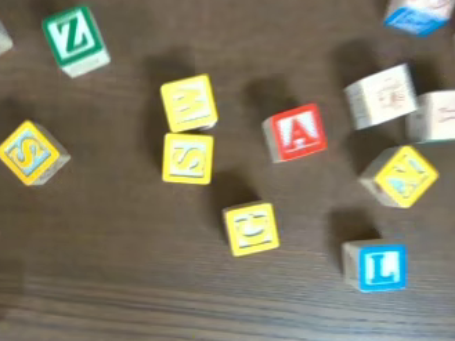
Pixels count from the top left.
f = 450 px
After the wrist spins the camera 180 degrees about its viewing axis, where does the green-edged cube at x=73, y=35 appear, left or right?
Right.

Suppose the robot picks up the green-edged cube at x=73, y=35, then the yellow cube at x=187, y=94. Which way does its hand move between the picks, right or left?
Right.

